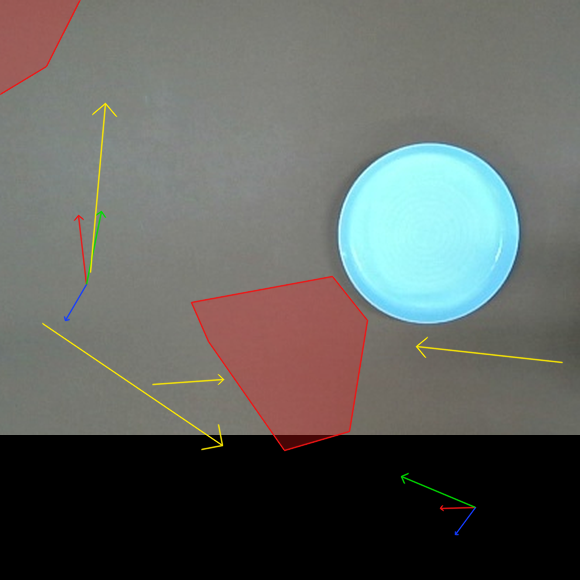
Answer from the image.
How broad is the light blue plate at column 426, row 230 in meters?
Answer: approx. 0.189 m
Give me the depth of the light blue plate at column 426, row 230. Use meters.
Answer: approx. 0.578 m
